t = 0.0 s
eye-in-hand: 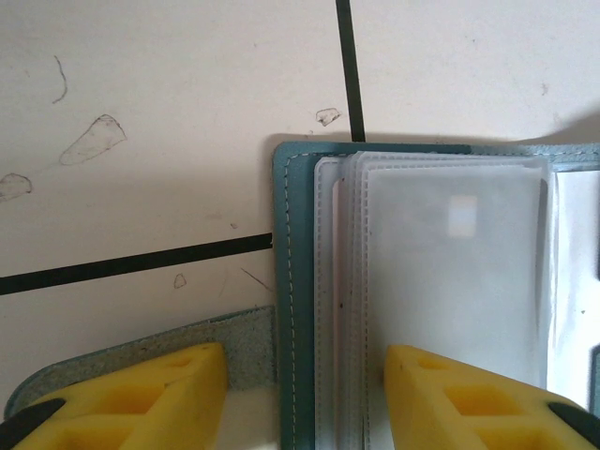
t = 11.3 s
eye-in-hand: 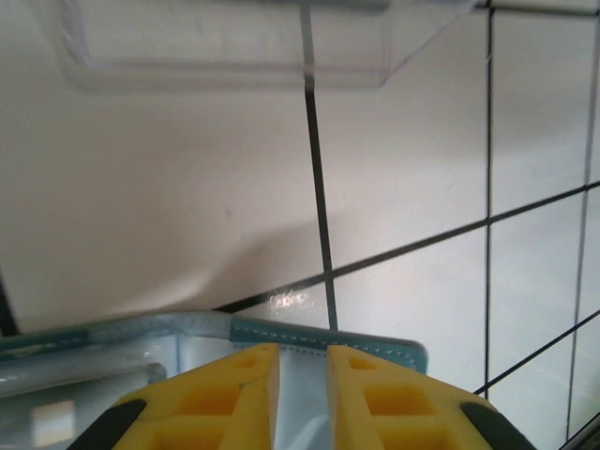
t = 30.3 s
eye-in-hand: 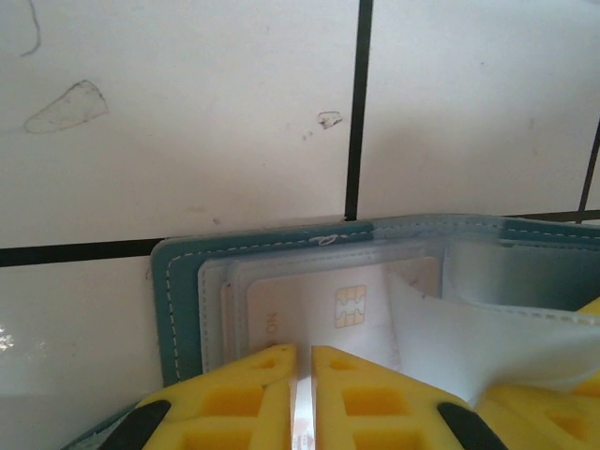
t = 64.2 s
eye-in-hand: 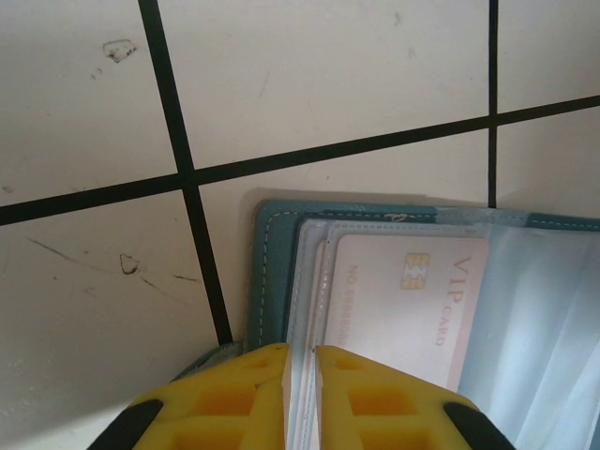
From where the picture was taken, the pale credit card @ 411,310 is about 11 centimeters away.
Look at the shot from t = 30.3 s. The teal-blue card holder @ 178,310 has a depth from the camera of 9 centimeters.
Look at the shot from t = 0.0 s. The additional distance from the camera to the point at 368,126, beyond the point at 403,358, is 2 centimeters.
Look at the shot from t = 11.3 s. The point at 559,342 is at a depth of 25 centimeters.
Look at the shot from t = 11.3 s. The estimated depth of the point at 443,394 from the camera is 7 centimeters.
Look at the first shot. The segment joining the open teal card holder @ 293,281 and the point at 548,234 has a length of 7 centimeters.
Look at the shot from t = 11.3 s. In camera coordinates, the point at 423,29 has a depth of 15 centimeters.
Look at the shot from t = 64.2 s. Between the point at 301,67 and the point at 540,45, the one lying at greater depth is the point at 540,45.
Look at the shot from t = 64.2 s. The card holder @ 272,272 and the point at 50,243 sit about 5 centimeters from each other.
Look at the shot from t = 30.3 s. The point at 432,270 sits 11 centimeters from the camera.
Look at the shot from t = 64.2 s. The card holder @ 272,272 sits 10 centimeters from the camera.
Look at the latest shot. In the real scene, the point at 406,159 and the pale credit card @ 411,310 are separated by 5 centimeters, point to point.
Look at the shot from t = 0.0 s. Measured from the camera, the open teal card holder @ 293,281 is 9 centimeters away.
